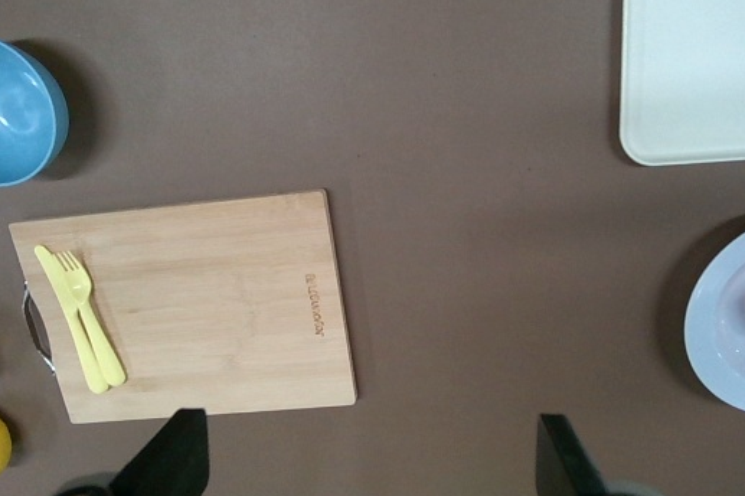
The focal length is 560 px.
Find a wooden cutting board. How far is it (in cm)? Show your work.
Location: (219, 303)
Opposite edges: (46, 327), (340, 297)
Size in pixels = √((340 - 46)² + (327 - 297)²) = 296 px
Actual size ≈ 32.4 cm
Distance = focal length × actual size / size in pixels = 560 × 32.4 / 296 = 61.3 cm
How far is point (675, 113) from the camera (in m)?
0.526
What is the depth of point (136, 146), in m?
0.556
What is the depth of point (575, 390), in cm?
61.2
